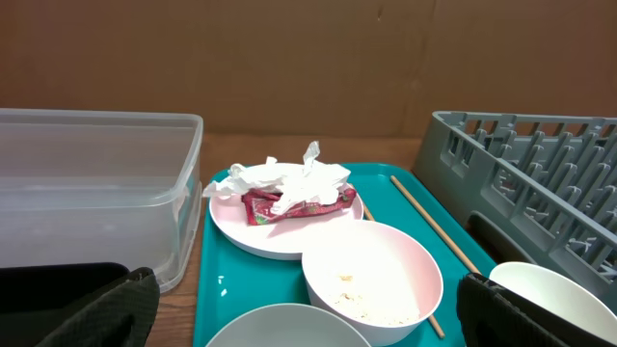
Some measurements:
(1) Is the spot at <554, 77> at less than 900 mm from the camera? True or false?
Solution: true
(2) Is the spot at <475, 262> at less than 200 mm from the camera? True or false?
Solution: false
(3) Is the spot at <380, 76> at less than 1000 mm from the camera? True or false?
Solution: true
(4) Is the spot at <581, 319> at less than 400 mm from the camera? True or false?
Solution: true
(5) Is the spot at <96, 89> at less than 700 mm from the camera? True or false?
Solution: true
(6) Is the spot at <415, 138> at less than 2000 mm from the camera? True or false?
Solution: true
